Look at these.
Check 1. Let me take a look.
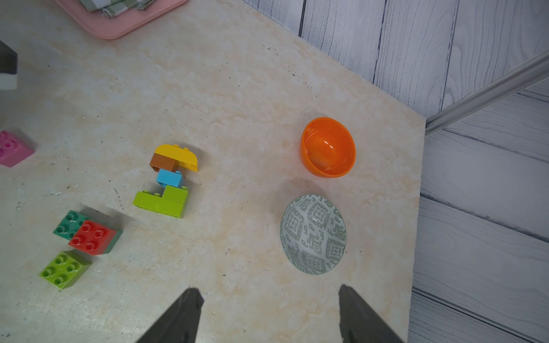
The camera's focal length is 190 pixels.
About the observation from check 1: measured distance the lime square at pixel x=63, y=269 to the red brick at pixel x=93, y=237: 5 cm
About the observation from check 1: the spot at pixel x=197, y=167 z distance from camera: 32 cm
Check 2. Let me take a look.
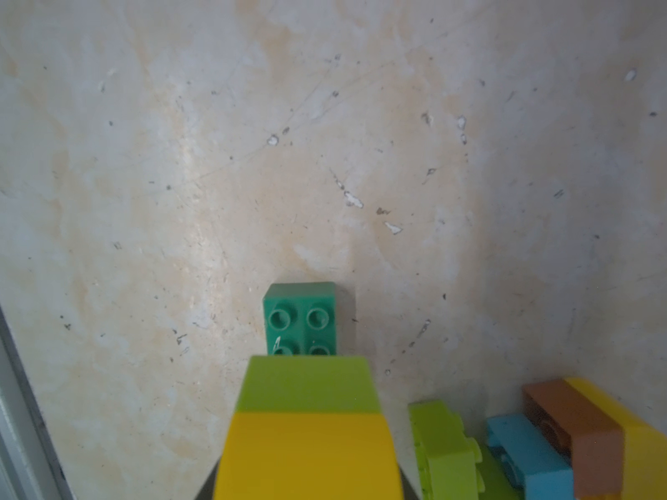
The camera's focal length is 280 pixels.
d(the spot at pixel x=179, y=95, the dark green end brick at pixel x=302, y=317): 10 cm
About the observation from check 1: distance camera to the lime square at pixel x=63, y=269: 24 cm
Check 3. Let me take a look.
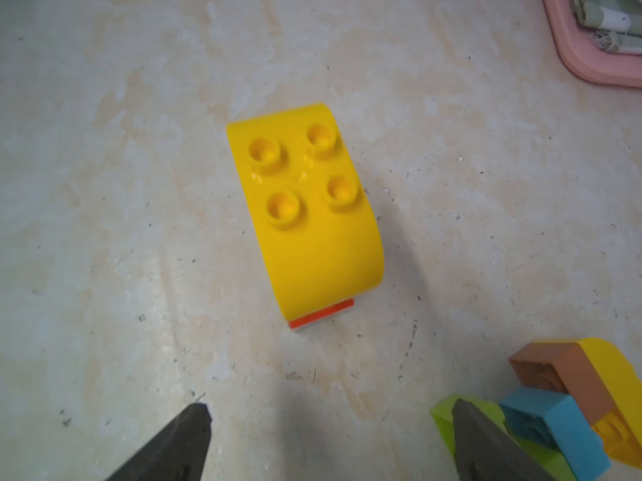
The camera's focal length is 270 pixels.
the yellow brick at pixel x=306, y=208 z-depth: 7 cm
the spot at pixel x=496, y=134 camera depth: 20 cm
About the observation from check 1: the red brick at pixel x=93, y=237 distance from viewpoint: 24 cm
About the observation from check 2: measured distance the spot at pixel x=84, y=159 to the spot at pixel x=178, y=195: 5 cm
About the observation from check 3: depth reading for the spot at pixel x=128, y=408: 14 cm
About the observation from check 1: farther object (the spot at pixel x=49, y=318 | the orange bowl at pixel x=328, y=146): the orange bowl at pixel x=328, y=146
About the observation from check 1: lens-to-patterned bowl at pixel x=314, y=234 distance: 34 cm
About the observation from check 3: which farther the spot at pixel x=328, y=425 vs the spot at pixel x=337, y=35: the spot at pixel x=337, y=35
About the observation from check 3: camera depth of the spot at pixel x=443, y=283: 16 cm
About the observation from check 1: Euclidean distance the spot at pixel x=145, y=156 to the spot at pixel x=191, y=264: 18 cm
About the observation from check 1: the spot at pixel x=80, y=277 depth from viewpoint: 25 cm
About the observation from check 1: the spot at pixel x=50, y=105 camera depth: 29 cm
